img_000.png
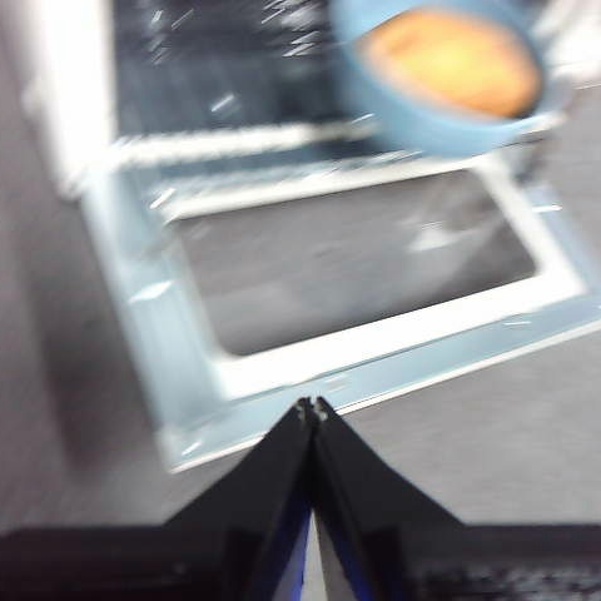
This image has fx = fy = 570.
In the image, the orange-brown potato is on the right.
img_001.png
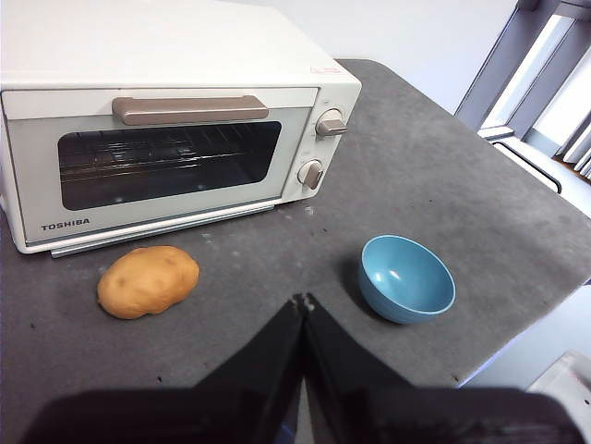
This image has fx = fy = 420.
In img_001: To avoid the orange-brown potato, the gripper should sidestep right.
